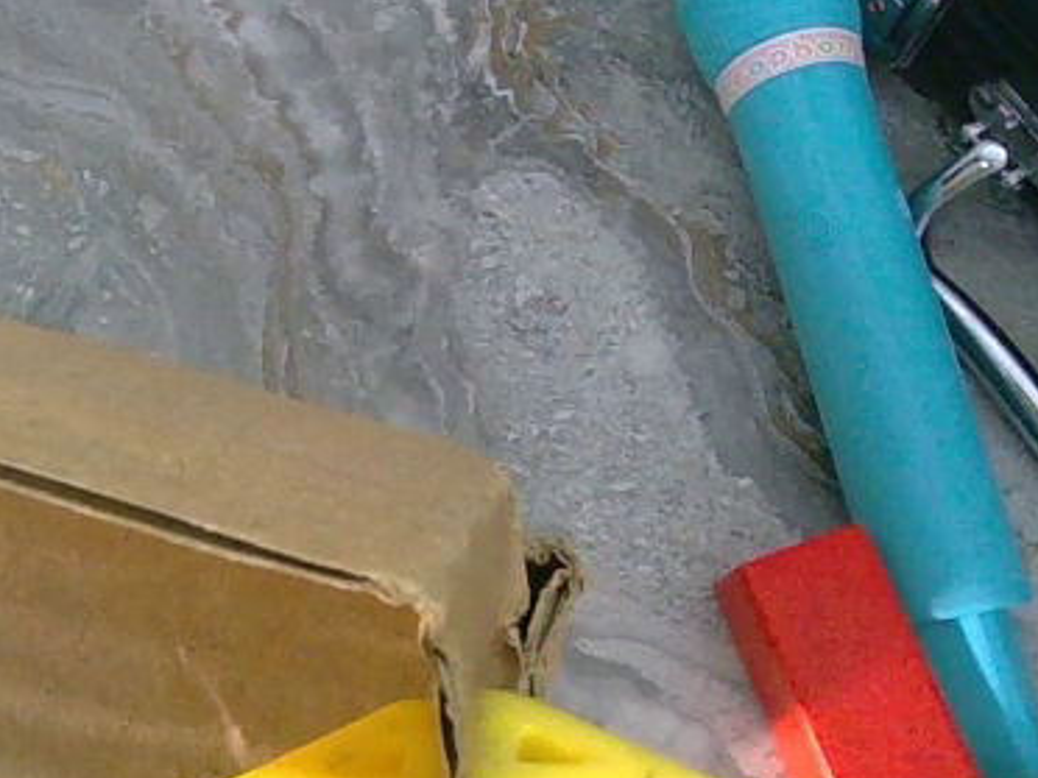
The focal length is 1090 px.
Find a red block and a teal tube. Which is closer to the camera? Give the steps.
Red block: at (846, 687), depth ≈ 22.1 cm
Teal tube: at (846, 235), depth ≈ 25.2 cm
Compare the depths: 22.1 < 25.2
Closer to the camera: red block
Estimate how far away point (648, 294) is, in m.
0.284
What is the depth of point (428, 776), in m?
0.077
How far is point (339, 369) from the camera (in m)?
0.279
